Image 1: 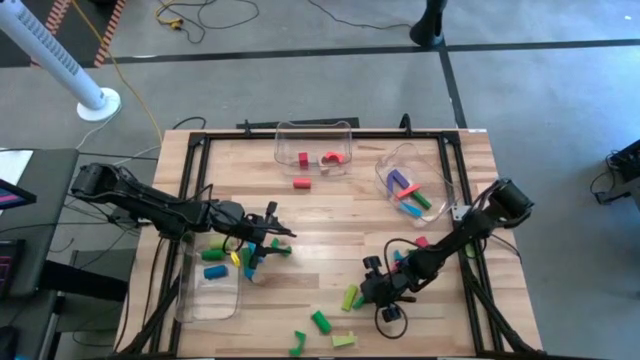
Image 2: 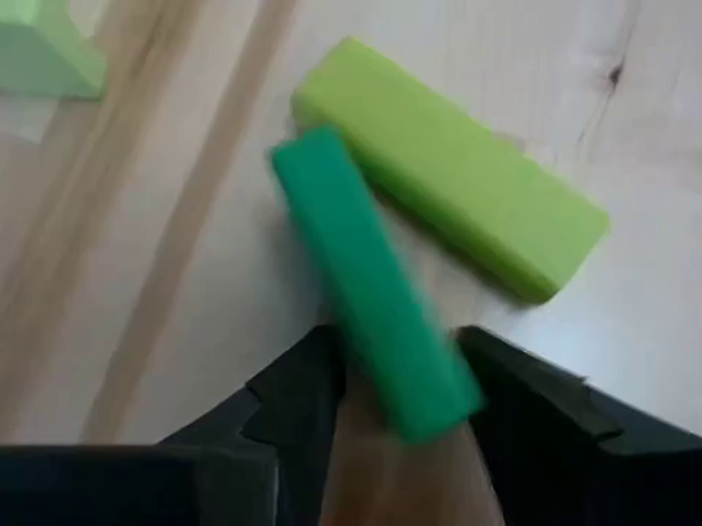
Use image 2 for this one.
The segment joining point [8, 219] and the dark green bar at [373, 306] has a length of 0.103 m.
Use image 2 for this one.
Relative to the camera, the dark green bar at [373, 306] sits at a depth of 0.087 m.
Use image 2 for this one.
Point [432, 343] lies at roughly 0.085 m from the camera.
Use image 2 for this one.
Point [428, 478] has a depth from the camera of 0.103 m.
